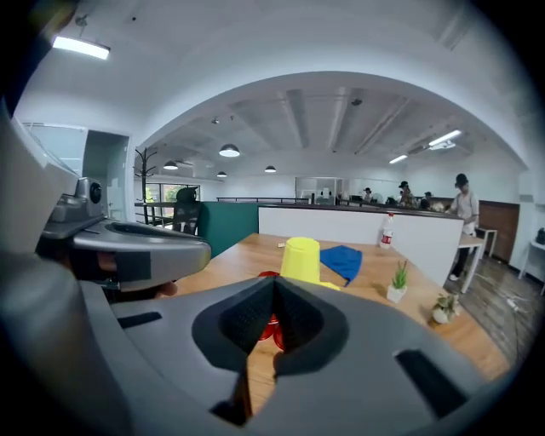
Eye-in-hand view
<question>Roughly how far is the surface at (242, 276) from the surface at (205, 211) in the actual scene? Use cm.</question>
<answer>Just about 93.9 cm.</answer>
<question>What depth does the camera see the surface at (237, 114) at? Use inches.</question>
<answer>Close to 112.8 in.</answer>
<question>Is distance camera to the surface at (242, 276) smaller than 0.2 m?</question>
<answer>no</answer>
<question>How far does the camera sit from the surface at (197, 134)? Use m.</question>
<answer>Roughly 3.430 m from the viewpoint.</answer>
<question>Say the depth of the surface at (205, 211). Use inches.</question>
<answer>I'd estimate 45.6 in.</answer>
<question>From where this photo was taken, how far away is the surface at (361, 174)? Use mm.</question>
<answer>Depth: 4673 mm.</answer>
